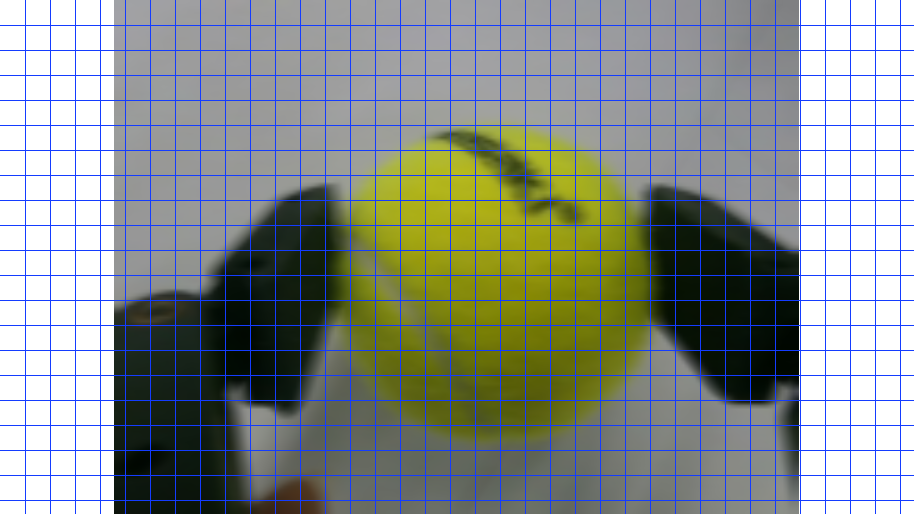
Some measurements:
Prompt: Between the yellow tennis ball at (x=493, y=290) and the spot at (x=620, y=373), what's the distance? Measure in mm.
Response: ~31mm

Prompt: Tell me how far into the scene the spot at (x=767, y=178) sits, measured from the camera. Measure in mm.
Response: Around 178mm.

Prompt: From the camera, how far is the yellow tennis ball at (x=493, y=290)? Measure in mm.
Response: Roughly 66mm.

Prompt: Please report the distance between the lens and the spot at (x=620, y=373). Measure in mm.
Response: Approximately 80mm.

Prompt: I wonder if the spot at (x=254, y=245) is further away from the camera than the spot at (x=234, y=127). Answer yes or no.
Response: No.

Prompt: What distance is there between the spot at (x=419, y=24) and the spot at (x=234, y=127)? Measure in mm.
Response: Just about 75mm.

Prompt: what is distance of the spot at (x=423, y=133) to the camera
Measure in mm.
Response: About 158mm.

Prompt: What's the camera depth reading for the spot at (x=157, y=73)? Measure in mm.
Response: The depth is 148mm.

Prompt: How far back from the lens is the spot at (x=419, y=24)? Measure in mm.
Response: It's roughly 169mm from the lens.

